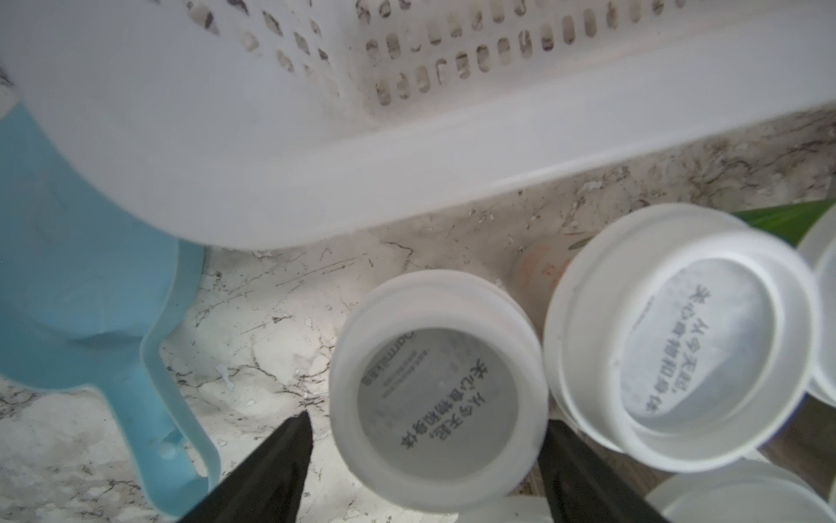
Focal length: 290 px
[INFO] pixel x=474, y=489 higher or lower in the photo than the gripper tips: lower
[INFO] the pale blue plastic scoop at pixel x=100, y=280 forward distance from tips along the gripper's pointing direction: 0.075 m
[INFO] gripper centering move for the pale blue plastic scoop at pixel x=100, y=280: left by 0.174 m; up by 0.011 m
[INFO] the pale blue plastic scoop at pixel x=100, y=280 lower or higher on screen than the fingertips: higher
